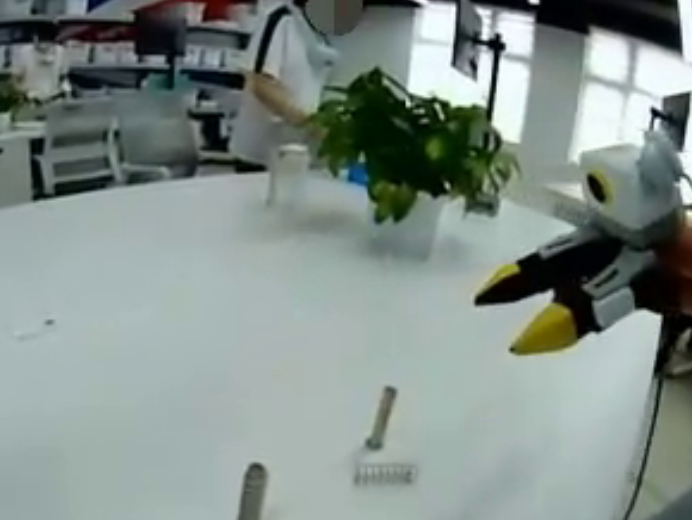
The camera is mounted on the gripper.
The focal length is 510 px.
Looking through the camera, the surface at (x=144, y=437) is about 0.36 meters away.
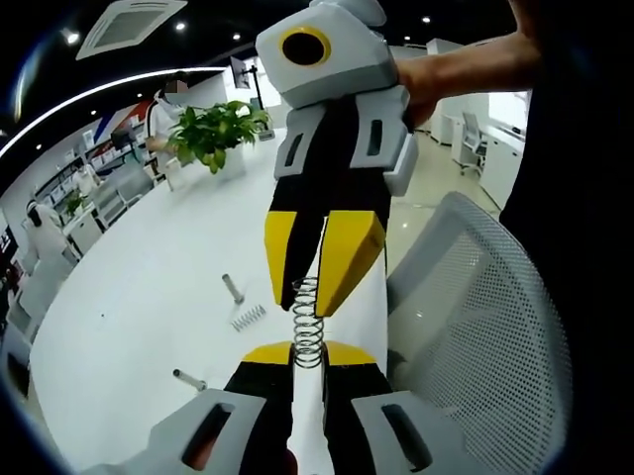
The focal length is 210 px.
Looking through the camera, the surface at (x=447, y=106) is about 2.94 meters away.
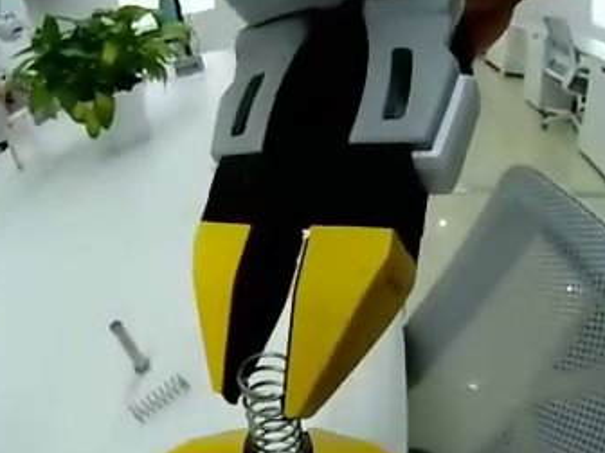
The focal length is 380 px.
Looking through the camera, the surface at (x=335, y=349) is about 0.08 meters away.
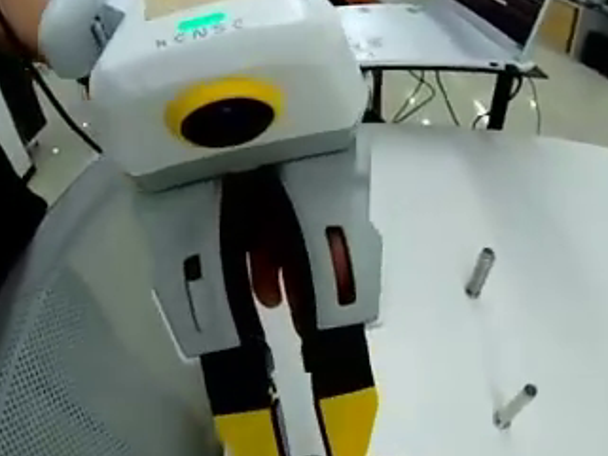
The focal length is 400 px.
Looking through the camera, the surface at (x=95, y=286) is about 0.28 meters away.
